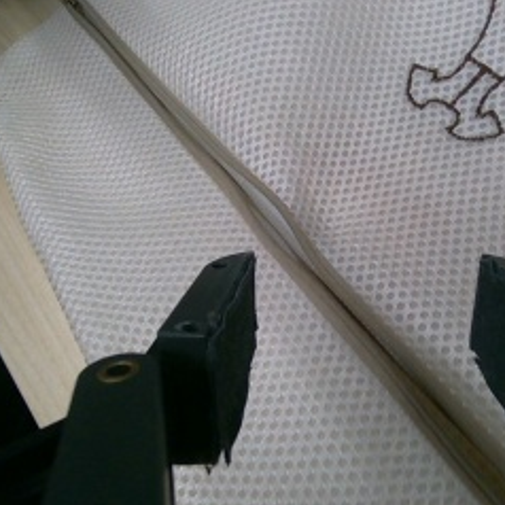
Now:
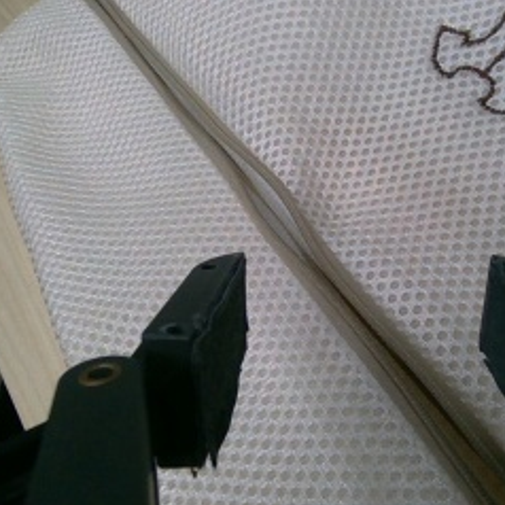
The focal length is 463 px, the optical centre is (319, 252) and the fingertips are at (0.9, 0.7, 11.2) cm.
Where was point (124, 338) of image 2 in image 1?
[139, 338]
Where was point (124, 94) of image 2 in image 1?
[126, 117]
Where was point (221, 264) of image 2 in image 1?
[232, 263]
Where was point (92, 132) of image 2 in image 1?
[96, 151]
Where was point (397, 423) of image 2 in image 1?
[396, 415]
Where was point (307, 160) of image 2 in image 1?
[300, 179]
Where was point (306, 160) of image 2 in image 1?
[300, 178]
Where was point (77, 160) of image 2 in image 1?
[82, 177]
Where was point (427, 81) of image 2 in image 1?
[403, 111]
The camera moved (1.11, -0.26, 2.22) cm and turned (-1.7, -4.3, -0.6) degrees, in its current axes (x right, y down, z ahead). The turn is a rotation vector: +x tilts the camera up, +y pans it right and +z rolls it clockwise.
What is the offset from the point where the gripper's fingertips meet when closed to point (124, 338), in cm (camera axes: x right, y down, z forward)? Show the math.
Match in image 1: (139, 338)
Lens distortion: small
Without the rotation = (139, 338) rotated by (1.7, 4.3, 0.6) degrees = (178, 320)
Disparity in x = 178 − 124 = 54 px
Pixels from centre = 178 − 319 = -141 px
Depth = (focal length × move right − pixels from centre × move ahead) / disparity = (463 × 1.11 − (-141) × 2.22) / 54 = (513.93 − (-313.02)) / 54 = 826.95 / 54 = 15.3 cm
Right of the camera = (x − centre x) × depth / focal length = (124 − 319) × 15.3 / 463 = -6.4 cm
Down from the camera = (y − centre y) × depth / focal length = (338 − 252) × 15.3 / 463 = 2.8 cm
From the fingertips = (right, down, depth) − fingertips = (-6.4, 2.8, 15.3) − (0.9, 0.7, 11.2) = (-7.3, 2.1, 4.1) cm
Would the fingertips close on that exact spot? no
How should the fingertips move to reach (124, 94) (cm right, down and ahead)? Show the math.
Match in image 1: (126, 117)
Lens distortion: small
Without the rotation = (126, 117) rotated by (1.7, 4.3, 0.6) degrees = (166, 104)
Disparity in x = 166 − 124 = 42 px
Pixels from centre = 166 − 319 = -153 px
Depth = (focal length × move right − pixels from centre × move ahead) / disparity = (463 × 1.11 − (-153) × 2.22) / 42 = (513.93 − (-339.66)) / 42 = 853.59 / 42 = 20.3 cm
Right of the camera = (x − centre x) × depth / focal length = (124 − 319) × 20.3 / 463 = -8.5 cm
Down from the camera = (y − centre y) × depth / focal length = (94 − 252) × 20.3 / 463 = -6.9 cm
From the fingertips = (right, down, depth) − fingertips = (-8.5, -6.9, 20.3) − (0.9, 0.7, 11.2) = (-9.4, -7.6, 9.1) cm
Would the fingertips close on that exact spot? no
